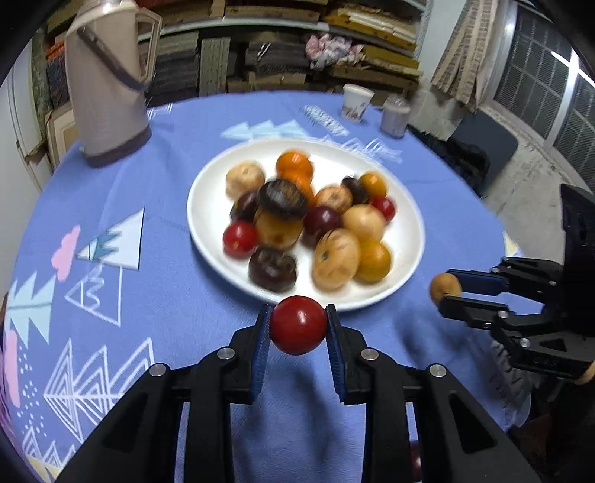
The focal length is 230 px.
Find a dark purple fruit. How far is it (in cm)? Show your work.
Location: (321, 220)
Opposite edges: (302, 236), (336, 210)
Apparent span = sqrt((336 - 302)^2 + (236 - 210)^2) = 43 px
True span: about 4.0 cm
Depth = focal length * true span / apparent span = 230 * 4.0 / 43 = 21.4 cm
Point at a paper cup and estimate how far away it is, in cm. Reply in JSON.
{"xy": [356, 96], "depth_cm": 42.2}
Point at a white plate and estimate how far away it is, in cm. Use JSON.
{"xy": [209, 205], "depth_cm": 22.4}
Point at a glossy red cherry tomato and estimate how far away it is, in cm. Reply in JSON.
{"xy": [385, 205], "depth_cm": 24.4}
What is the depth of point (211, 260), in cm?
16.6
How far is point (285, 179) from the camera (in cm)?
18.7
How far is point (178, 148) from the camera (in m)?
0.32
